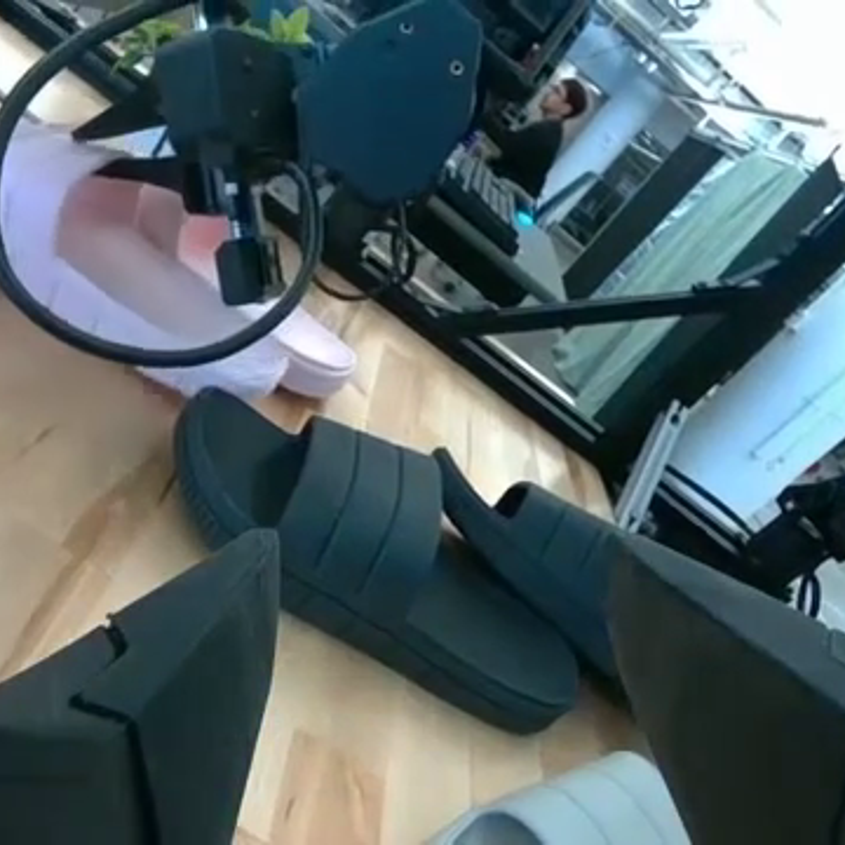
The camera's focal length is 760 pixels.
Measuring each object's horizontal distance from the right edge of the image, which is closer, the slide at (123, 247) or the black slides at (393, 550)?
the black slides
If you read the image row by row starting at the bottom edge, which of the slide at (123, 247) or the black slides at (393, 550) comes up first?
the black slides
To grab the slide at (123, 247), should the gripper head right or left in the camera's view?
left
